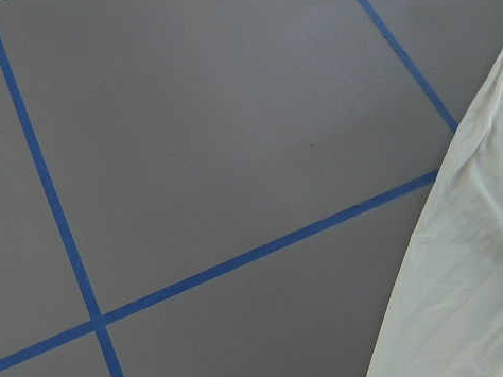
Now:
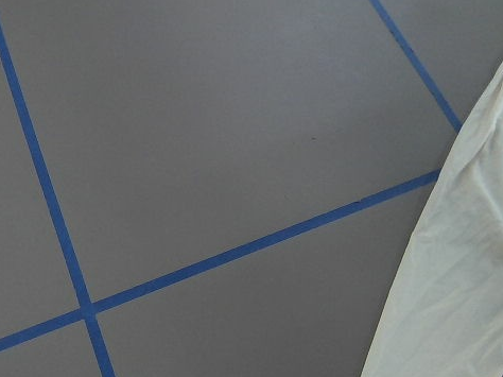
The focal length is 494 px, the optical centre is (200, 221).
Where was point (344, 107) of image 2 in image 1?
[340, 113]
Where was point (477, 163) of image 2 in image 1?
[474, 161]
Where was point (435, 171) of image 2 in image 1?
[433, 171]
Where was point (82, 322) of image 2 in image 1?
[93, 333]
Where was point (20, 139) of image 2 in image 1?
[27, 159]
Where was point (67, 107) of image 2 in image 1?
[71, 126]
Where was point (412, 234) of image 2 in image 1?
[412, 235]
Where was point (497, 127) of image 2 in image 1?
[493, 126]
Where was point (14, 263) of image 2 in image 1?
[26, 280]
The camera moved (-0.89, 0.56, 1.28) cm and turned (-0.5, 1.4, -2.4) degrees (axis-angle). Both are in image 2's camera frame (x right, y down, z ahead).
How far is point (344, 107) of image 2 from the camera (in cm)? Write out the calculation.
In image 1: (340, 113)
Lens distortion: small
Without the rotation = (340, 113) rotated by (0.5, -1.4, 2.4) degrees = (332, 115)
Parallax in x = 332 - 344 = -12 px
Pixels from centre = 332 - 200 = 132 px
Depth = (focal length * move right - pixels from centre * move ahead) / parallax = (494 * (-0.89) - 132 * 1.28) / (-12) = (-439.66 - 168.96) / (-12) = -608.62 / (-12) = 50.7 cm
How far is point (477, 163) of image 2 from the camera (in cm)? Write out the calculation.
In image 1: (474, 161)
Lens distortion: small
Without the rotation = (474, 161) rotated by (0.5, -1.4, 2.4) degrees = (461, 169)
Parallax in x = 461 - 477 = -16 px
Pixels from centre = 461 - 200 = 261 px
Depth = (focal length * move right - pixels from centre * move ahead) / parallax = (494 * (-0.89) - 261 * 1.28) / (-16) = (-439.66 - 334.08) / (-16) = -773.74 / (-16) = 48.4 cm
